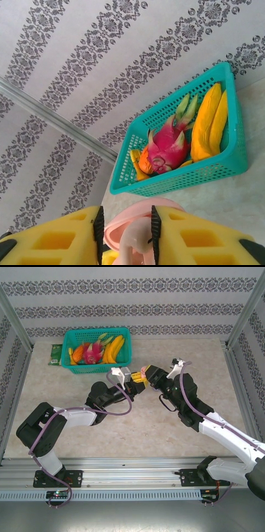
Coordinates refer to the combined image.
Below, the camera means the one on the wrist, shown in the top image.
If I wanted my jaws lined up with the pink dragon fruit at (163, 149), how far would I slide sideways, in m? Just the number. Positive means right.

0.085

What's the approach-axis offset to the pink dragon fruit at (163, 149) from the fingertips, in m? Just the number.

0.374

